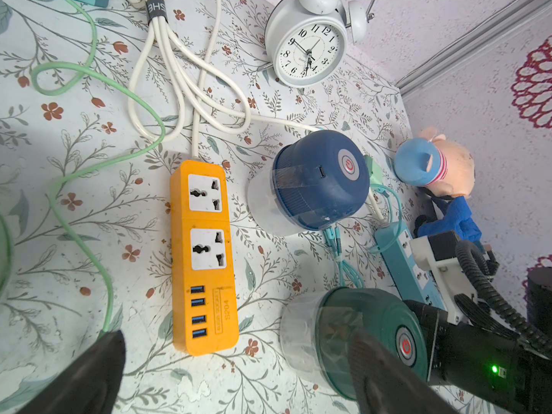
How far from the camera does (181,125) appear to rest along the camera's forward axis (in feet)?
0.867

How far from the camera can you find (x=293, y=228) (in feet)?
0.905

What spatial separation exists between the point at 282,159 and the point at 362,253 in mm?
220

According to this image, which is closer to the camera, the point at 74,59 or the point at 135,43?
the point at 74,59

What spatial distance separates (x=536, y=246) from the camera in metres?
0.562

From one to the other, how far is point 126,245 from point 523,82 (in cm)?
80.4

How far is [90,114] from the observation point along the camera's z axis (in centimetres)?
21.6

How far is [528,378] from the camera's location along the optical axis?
240 mm

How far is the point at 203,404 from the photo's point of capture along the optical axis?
0.704ft

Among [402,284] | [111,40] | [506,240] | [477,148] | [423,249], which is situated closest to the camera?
[111,40]

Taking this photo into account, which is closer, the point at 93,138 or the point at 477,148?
the point at 93,138

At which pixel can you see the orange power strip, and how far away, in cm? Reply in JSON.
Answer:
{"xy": [203, 257], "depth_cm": 21.6}

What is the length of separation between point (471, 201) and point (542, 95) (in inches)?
8.89

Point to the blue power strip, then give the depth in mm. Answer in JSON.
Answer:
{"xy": [397, 245], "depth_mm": 418}

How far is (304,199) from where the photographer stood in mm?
240

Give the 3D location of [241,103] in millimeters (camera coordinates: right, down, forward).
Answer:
(-50, -132, 341)

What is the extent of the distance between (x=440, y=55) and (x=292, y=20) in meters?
0.545

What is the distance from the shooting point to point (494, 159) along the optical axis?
62.5 cm

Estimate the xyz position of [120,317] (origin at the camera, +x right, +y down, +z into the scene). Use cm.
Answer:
(-12.4, 8.2, 19.2)
